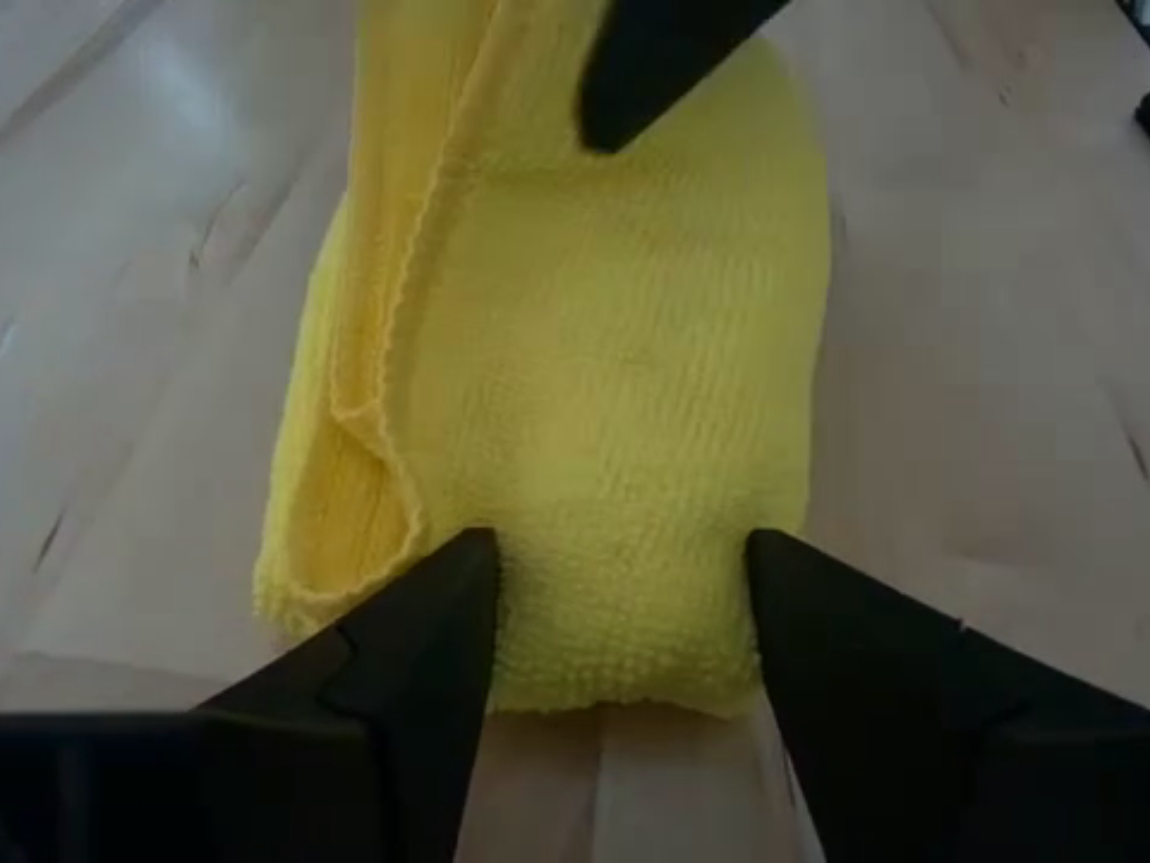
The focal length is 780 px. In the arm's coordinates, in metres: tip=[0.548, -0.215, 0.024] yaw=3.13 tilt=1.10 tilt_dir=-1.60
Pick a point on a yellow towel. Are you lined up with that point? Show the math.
Yellow towel: pixel (583, 360)
Where the gripper would land if it went straight down: (635, 574)
Offset right in the image ≈ -0.007 m
Offset up in the image ≈ 0.023 m
Image right, in the arm's axes = (cos(yaw), sin(yaw)) = (cos(3.13), sin(3.13)) = (-1.000, 0.012)
Image up, in the arm's axes = (-sin(yaw), cos(yaw)) = (-0.012, -1.000)
Move = offset right * image right + offset up * image up = -0.007 * (-1.000, 0.012) + 0.023 * (-0.012, -1.000) = (0.007, -0.023) m
Goal = tip + move = (0.548, -0.215) + (0.007, -0.023) = (0.555, -0.238) m
Length of the move = sqrt(0.007^2 + (-0.023)^2) = 0.024 m
Lined up (within 0.02 m)? 0.024 >= 0.02, so no
